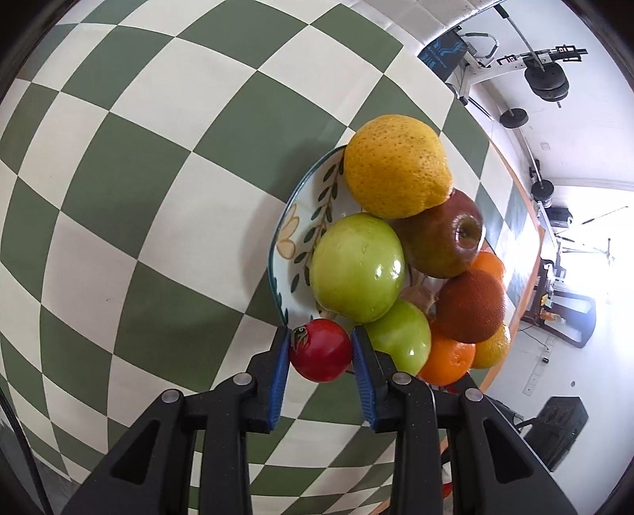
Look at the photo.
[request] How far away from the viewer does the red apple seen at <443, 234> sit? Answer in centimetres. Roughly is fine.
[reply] Around 14 cm.
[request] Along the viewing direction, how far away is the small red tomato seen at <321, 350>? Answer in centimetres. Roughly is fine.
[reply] I'd estimate 11 cm.
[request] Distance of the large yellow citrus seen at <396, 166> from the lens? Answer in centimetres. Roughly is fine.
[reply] The camera is 11 cm from the large yellow citrus seen at <396, 166>.
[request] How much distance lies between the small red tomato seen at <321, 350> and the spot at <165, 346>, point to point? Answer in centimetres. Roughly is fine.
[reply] Straight line: 11 cm.
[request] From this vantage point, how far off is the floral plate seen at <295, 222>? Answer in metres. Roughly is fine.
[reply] Roughly 0.14 m.
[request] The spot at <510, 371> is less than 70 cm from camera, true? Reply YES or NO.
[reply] NO
